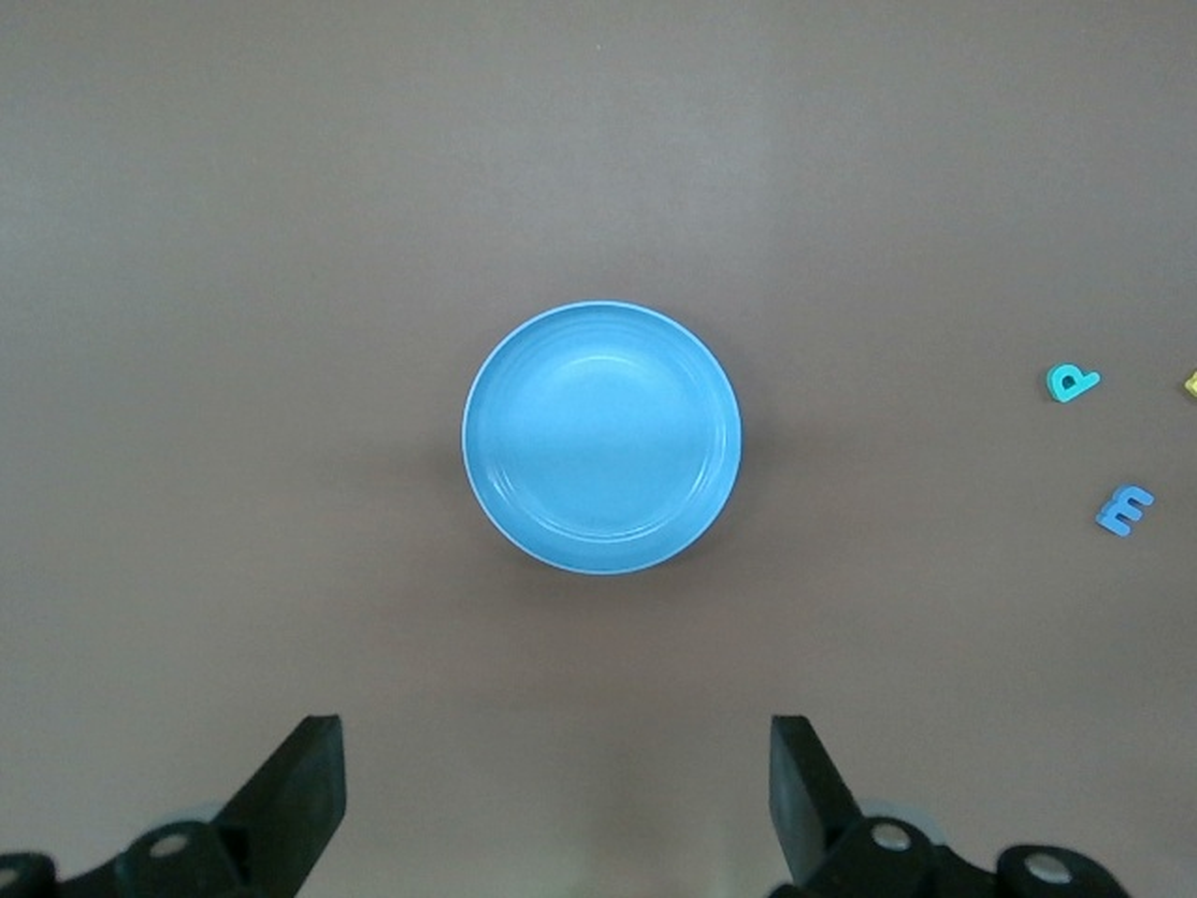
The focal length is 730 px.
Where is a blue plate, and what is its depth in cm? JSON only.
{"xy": [601, 429], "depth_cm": 52.6}
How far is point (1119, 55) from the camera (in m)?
0.47
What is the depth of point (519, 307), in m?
0.51
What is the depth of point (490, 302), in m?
0.51
